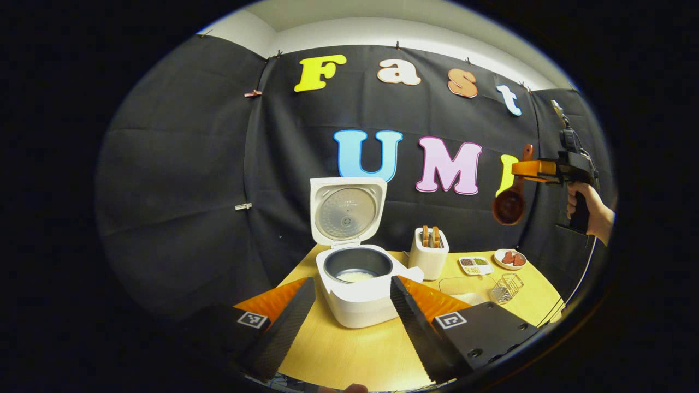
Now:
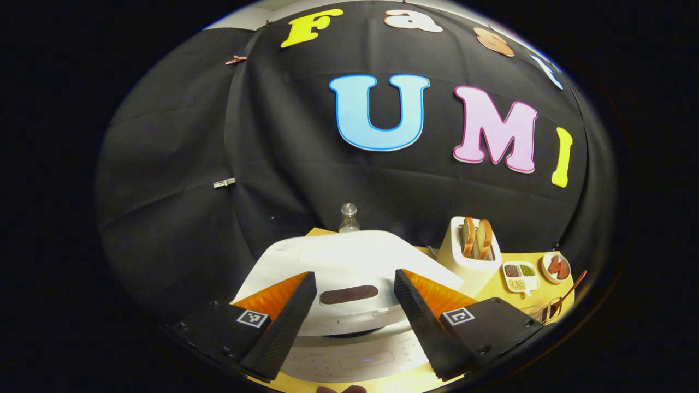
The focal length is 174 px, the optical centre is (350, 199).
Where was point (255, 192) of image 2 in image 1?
[267, 215]
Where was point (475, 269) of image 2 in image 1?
[432, 254]
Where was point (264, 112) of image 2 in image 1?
[279, 151]
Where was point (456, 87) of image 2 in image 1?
[420, 138]
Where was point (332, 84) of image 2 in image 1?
[335, 136]
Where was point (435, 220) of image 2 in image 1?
[405, 232]
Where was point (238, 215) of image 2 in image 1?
[250, 233]
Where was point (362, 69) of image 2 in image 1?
[358, 125]
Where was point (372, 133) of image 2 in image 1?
[362, 175]
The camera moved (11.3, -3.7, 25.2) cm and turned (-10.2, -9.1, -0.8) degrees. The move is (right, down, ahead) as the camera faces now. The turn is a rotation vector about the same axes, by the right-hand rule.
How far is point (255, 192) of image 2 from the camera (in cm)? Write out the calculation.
In image 1: (267, 215)
Lens distortion: too large to triangulate
Estimated depth ≈ 71.4 cm
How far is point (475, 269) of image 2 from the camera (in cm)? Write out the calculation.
In image 1: (432, 254)
Lens distortion: too large to triangulate
Estimated depth ≈ 24.7 cm
